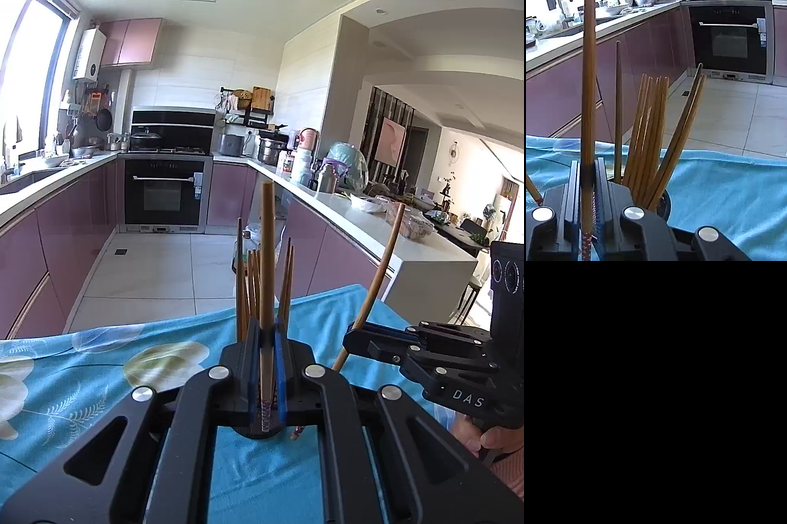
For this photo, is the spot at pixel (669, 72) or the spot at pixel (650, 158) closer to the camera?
spot at pixel (650, 158)
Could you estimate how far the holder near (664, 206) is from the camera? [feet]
0.7
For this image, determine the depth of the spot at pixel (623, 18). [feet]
4.8
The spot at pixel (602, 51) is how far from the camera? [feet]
4.1
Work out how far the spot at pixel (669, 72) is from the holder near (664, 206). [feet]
6.5
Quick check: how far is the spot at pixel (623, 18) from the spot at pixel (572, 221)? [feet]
5.3
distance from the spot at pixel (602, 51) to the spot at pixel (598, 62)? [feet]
0.2
